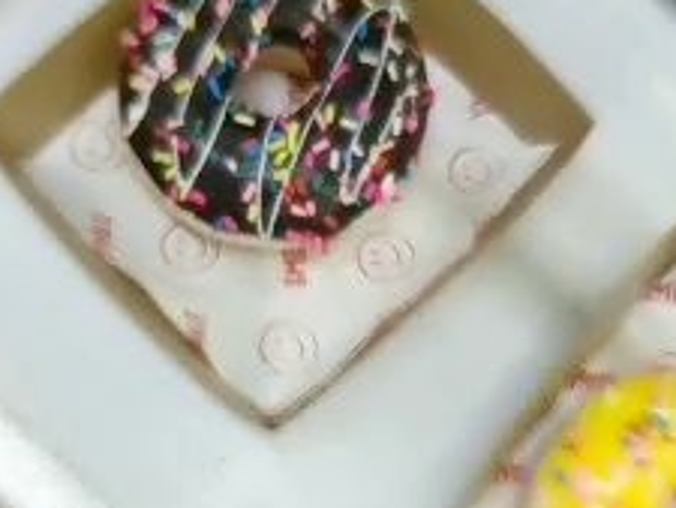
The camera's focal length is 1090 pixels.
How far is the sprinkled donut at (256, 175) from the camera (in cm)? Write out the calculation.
Actual span ~ 9.1 cm
Edge pixels: (120, 83), (432, 104)
Span in the image = sqrt((432 - 120)**2 + (104 - 83)**2) = 313 px
Distance = focal length * actual span / span in the image = 1090 * 9.1 / 313 = 31.7 cm
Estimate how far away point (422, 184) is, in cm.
34.4
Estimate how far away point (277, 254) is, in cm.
33.3
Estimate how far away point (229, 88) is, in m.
0.310
